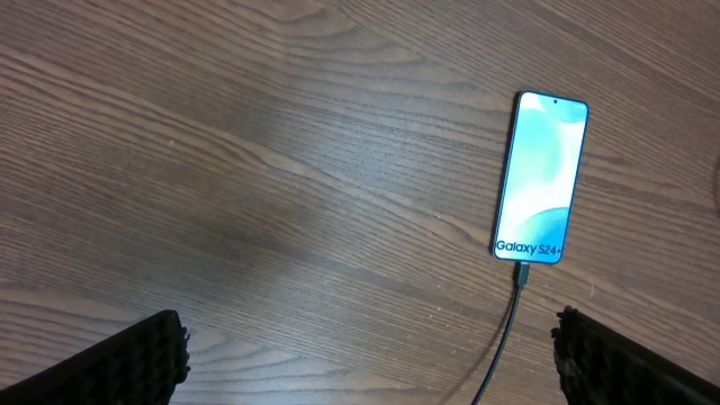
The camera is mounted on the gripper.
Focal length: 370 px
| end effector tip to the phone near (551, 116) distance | 32.0 centimetres |
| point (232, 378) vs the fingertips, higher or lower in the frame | lower |
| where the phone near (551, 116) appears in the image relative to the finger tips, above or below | above |
